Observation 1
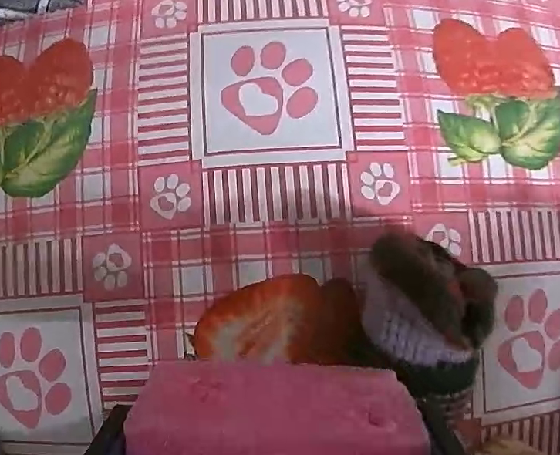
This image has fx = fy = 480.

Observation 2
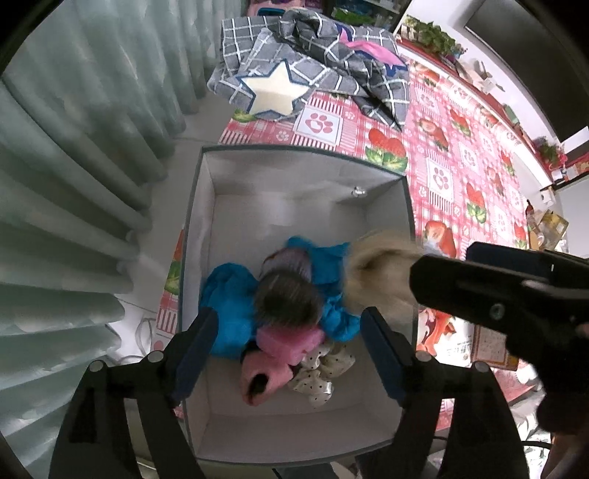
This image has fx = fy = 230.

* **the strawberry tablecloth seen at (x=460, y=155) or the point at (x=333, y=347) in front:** the point at (x=333, y=347)
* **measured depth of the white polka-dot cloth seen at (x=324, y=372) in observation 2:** 8.6 inches
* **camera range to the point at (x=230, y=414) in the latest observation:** 8.5 inches
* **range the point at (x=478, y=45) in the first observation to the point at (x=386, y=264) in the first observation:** 5.9 inches
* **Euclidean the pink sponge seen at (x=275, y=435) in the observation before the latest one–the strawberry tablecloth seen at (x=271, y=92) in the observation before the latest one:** 6.4 inches
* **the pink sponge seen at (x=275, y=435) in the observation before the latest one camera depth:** 3.7 inches
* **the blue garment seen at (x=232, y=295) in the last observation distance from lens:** 7.9 inches
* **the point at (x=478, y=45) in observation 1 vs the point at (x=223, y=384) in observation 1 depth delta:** 4.4 inches
